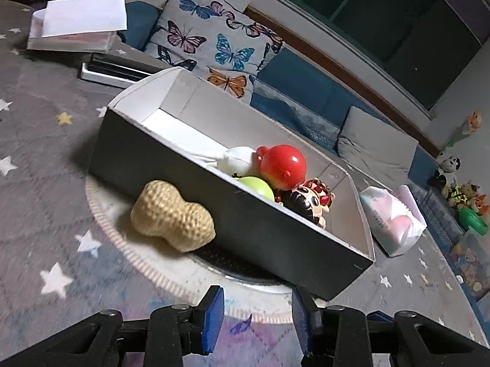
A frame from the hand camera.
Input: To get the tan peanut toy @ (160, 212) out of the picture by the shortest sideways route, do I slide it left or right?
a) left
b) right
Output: a) left
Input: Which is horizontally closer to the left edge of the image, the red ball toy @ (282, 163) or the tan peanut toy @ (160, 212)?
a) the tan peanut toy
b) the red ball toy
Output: a) the tan peanut toy
